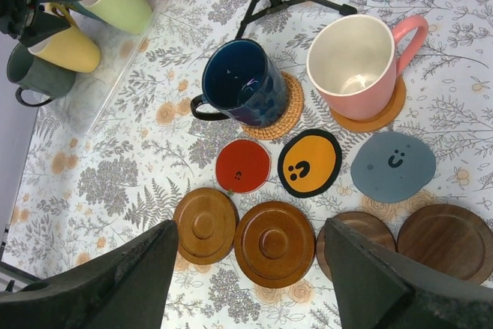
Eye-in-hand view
Q1. quick check: the black-rimmed orange coaster at pixel (309, 159) left or right of the tool tip
A1. right

Q2. how far is the grey-blue coaster at pixel (393, 165) off the gripper centerline, left or right in millimetres? Number only. Use signs: + is left.
A2. -163

Q3. Distance the end effector must still advance to draw level with the cork coaster at pixel (274, 131) in millimetres? Number only.
A3. 257

Q4. Which side would I find the red coaster at pixel (243, 161) on relative to my fingers, left or right?
A4. left

Q5. tcp to the black-rimmed orange coaster at pixel (309, 159) along the approach axis, how far
Measure in millimetres. Number only.
A5. 210

